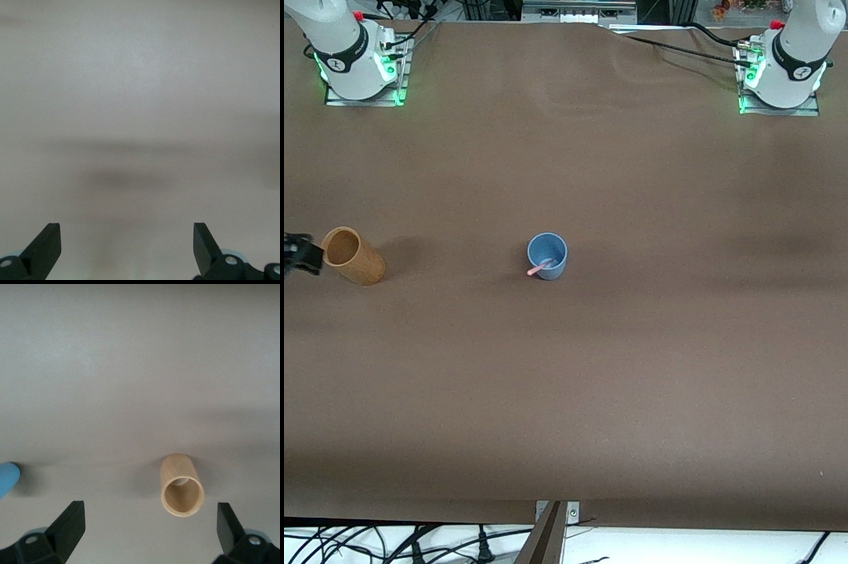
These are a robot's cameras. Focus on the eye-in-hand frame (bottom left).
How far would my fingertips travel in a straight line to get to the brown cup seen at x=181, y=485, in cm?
About 36.3 centimetres.
